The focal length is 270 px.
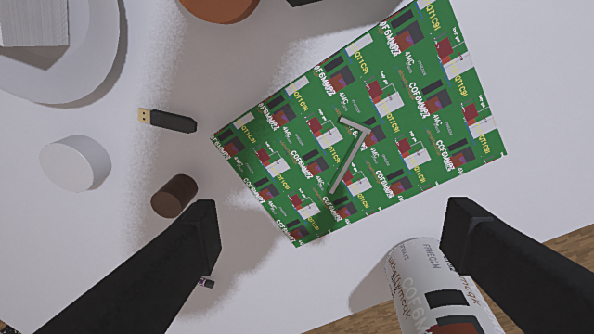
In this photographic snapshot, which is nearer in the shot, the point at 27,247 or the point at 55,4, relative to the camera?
the point at 55,4

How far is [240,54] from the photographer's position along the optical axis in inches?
8.60

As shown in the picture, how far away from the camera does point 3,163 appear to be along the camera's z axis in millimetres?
287

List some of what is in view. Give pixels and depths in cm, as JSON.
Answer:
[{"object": "hex key", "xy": [353, 149], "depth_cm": 22.2}, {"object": "cylinder", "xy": [174, 196], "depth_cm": 24.0}, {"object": "can", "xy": [434, 293], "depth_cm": 21.7}, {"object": "plug", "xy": [167, 120], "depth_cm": 24.0}, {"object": "book", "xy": [382, 92], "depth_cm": 20.6}]

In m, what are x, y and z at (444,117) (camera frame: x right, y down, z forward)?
(0.114, -0.039, 0.210)

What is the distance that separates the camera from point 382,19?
7.84 inches

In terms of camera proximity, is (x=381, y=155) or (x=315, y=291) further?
(x=315, y=291)

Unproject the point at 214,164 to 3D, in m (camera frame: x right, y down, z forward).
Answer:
(-0.080, -0.002, 0.264)

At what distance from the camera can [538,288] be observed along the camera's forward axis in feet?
0.239

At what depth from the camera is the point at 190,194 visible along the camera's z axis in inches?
10.31

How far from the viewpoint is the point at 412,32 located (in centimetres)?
18.8

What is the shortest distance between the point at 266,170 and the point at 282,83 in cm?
7.6

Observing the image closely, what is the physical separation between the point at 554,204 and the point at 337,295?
0.235 meters

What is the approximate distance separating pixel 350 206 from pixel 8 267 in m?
0.453

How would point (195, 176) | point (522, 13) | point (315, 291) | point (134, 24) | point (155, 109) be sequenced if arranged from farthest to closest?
point (315, 291), point (195, 176), point (155, 109), point (134, 24), point (522, 13)

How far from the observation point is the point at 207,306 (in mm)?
354

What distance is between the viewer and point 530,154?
0.759ft

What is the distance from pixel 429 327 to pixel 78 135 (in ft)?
1.135
